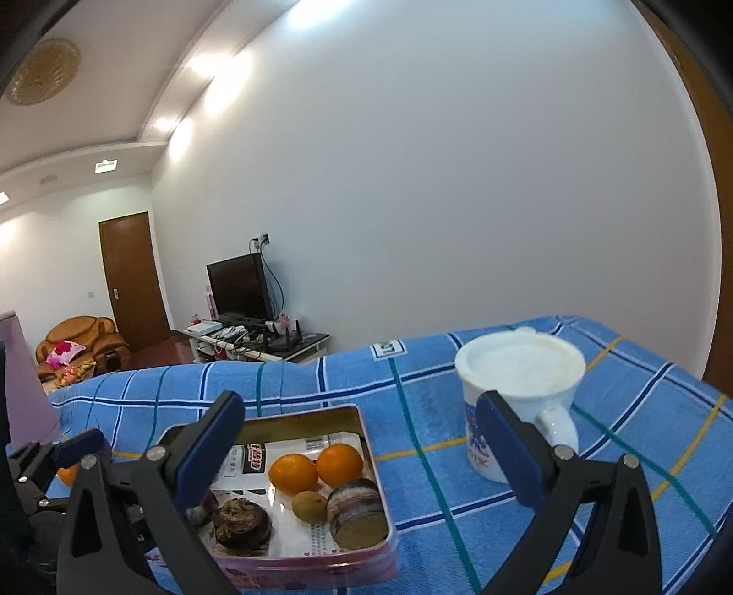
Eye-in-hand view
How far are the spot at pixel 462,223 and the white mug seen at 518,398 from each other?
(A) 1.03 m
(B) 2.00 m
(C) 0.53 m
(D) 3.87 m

(A)

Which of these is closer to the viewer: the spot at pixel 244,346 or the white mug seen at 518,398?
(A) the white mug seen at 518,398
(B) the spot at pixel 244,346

(A)

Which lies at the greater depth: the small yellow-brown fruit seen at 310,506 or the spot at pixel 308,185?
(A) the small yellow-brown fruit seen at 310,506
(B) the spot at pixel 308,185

(B)

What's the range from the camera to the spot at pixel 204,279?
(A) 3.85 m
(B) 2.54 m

(B)

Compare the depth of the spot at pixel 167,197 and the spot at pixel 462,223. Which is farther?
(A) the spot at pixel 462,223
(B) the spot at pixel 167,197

(B)

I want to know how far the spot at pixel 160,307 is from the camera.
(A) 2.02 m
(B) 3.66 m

(B)

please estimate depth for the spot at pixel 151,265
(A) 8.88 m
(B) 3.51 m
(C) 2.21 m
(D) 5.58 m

(B)

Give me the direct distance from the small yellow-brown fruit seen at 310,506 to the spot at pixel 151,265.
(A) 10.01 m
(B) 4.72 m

(B)

